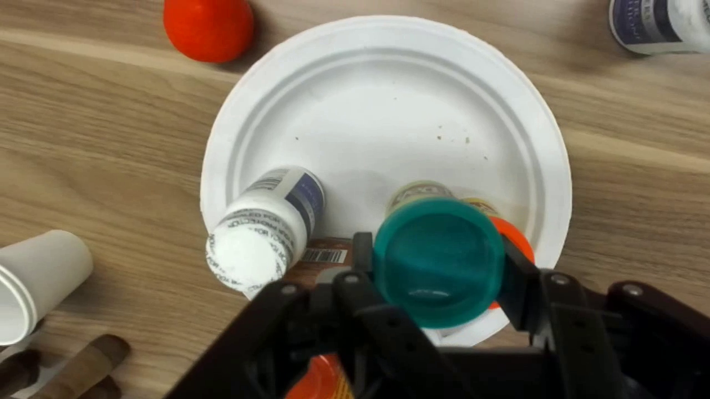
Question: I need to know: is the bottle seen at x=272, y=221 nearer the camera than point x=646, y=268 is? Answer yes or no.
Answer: Yes.

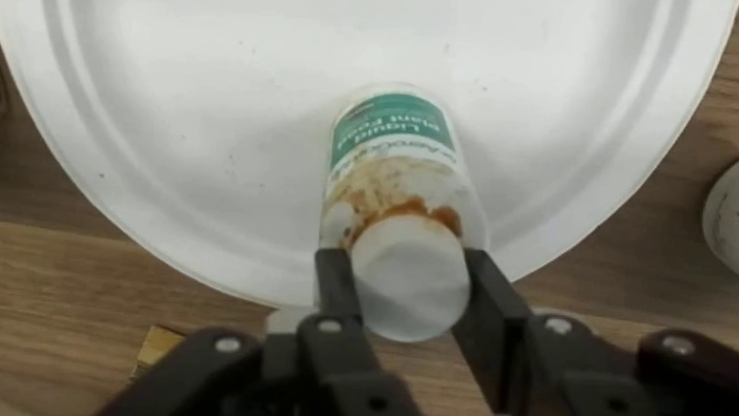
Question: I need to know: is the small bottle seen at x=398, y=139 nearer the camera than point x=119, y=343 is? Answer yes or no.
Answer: Yes.

